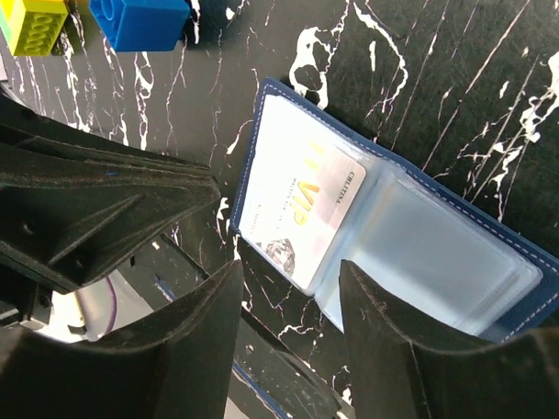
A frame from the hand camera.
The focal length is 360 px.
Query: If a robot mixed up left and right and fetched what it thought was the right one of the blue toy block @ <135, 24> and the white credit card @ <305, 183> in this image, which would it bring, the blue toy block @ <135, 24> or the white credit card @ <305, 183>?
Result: the blue toy block
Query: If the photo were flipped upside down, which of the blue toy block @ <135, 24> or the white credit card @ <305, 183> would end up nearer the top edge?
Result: the white credit card
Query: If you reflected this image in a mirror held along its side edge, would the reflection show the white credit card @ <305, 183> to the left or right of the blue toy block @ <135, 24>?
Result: left
